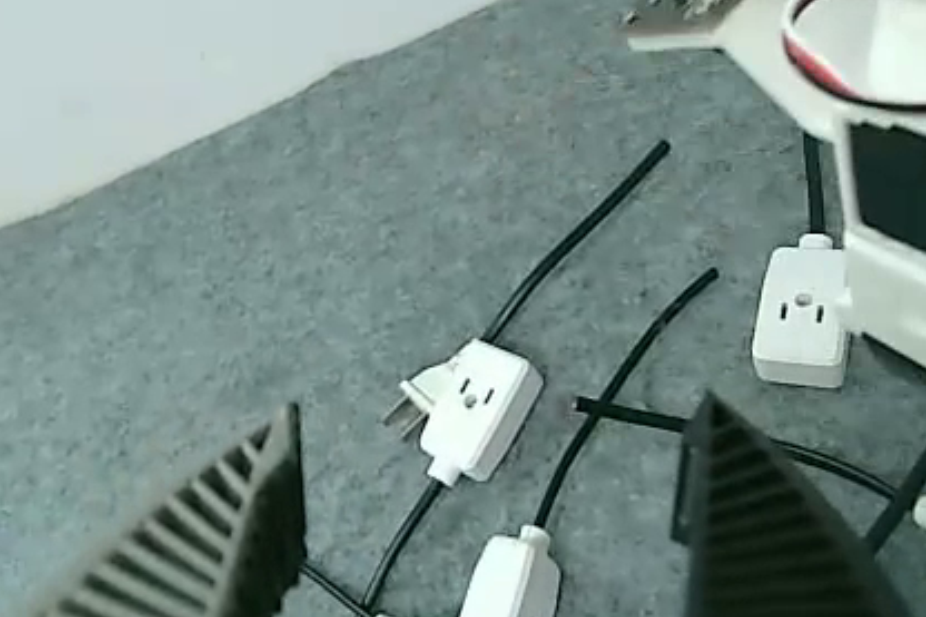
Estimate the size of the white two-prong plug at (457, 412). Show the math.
Physical size ≈ 5.2 cm
Edges: (430, 459), (496, 346)
Apparent size = √((496 - 430)² + (459 - 346)²) = 131 px
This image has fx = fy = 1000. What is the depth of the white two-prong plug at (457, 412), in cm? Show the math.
Distance from the camera = focal length · physical size / apparent size = 1000 · 5.2 / 131 = 39.7 cm
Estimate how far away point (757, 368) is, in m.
0.359
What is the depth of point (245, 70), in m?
0.576
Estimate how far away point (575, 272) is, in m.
0.435
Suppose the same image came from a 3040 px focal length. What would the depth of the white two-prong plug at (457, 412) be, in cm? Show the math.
Distance from the camera = focal length · physical size / apparent size = 3040 · 5.2 / 131 = 120.7 cm
